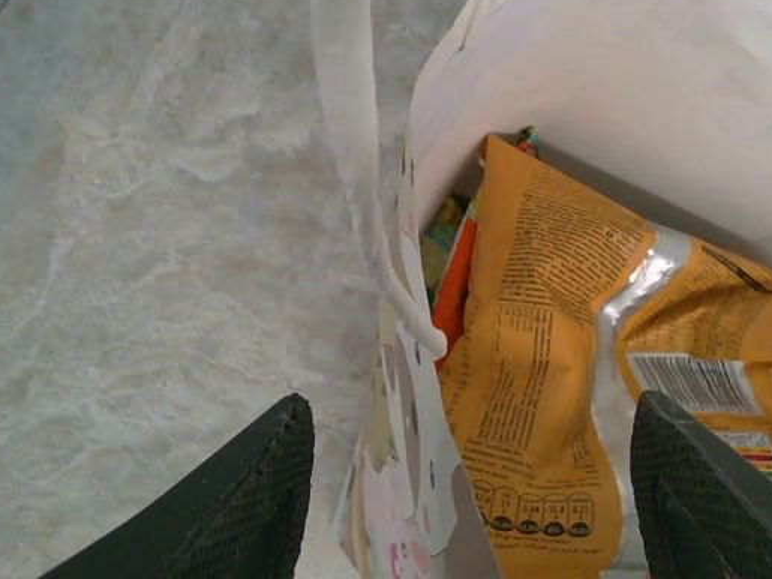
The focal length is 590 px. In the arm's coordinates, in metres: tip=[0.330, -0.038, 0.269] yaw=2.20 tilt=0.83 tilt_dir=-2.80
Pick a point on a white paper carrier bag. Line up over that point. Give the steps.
White paper carrier bag: pixel (690, 83)
Spot straight below the gripper: (338, 412)
Offset right in the picture ≈ 0.091 m
Offset up in the picture ≈ 0.103 m
Picture right, in the arm's axes = (cos(yaw), sin(yaw)) = (cos(2.20), sin(2.20)) = (-0.589, 0.808)
Picture up, in the arm's axes = (-sin(yaw), cos(yaw)) = (-0.808, -0.589)
Move = offset right * picture right + offset up * picture up = 0.091 * (-0.589, 0.808) + 0.103 * (-0.808, -0.589) = (-0.137, 0.013) m
Goal = tip + move = (0.330, -0.038) + (-0.137, 0.013) = (0.193, -0.025) m
Length of the move = sqrt((-0.137)^2 + 0.013^2) = 0.138 m
Lined up already (within 0.02 m)? 0.138 >= 0.02, so no
